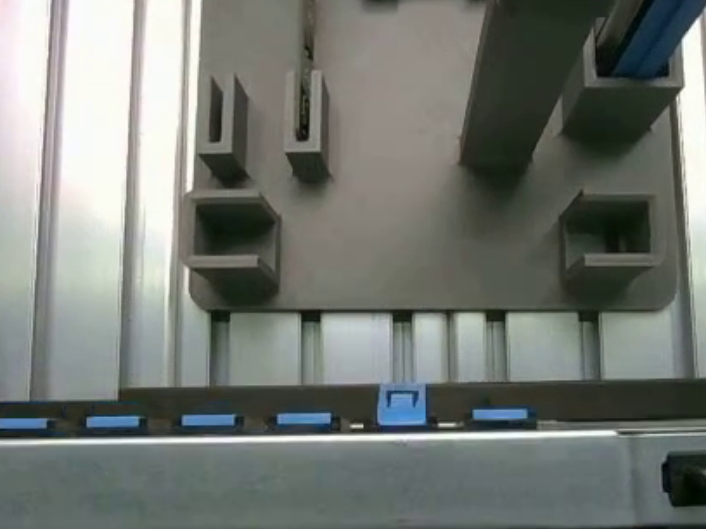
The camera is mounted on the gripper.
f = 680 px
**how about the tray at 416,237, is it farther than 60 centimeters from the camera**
no

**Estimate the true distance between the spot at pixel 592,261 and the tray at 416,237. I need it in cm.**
approx. 7.7 centimeters

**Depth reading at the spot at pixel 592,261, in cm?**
approx. 25.0 centimeters

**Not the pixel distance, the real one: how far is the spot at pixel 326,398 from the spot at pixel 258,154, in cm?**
approx. 11.2 centimeters

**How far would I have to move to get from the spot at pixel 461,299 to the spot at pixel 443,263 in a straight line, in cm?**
approx. 1.7 centimeters

